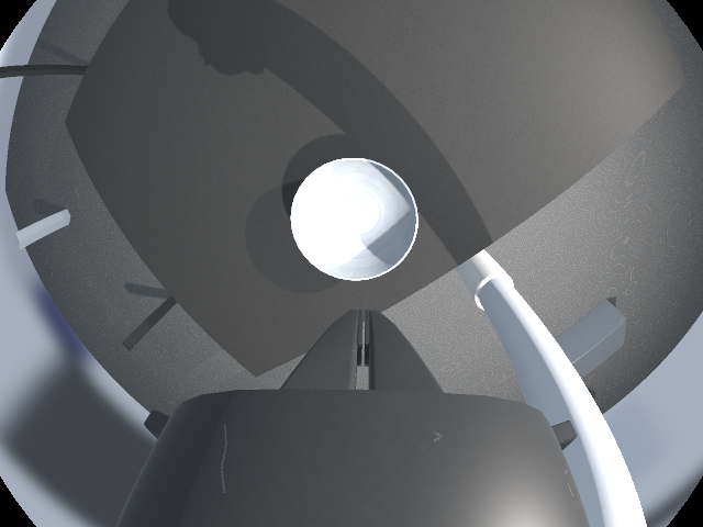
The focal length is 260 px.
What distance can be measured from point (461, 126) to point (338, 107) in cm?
20.5

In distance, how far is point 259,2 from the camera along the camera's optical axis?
0.270 metres

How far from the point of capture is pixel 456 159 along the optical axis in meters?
0.380

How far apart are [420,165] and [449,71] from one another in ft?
0.580

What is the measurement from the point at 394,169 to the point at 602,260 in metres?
1.756

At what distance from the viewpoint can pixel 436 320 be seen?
1.379 m

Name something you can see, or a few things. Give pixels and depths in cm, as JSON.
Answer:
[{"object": "bowl", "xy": [354, 219], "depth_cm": 43.6}]

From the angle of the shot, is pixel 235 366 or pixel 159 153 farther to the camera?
pixel 235 366

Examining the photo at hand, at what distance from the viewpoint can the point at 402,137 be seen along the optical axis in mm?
375

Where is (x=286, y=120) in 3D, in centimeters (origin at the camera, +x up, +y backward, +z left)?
(24.1, -37.4, 11.0)

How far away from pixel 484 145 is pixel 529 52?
0.753ft

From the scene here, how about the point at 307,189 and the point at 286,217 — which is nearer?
the point at 307,189

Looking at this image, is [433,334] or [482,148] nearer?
[482,148]

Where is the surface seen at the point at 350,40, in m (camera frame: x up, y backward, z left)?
(0.366, -0.307, 0.001)

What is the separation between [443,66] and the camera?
1.027 feet

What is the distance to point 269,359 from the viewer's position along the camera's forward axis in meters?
0.612

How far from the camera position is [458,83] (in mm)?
323

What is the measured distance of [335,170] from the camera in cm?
37.1
